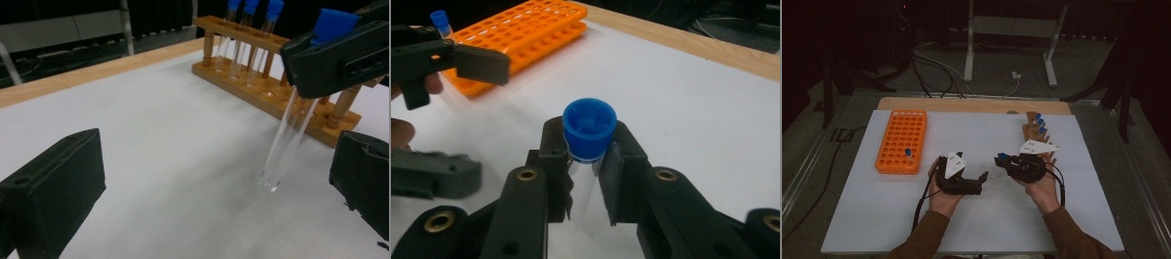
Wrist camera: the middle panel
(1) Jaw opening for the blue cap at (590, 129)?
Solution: 1.7 cm.
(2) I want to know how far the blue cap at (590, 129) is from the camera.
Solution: 9.2 cm.
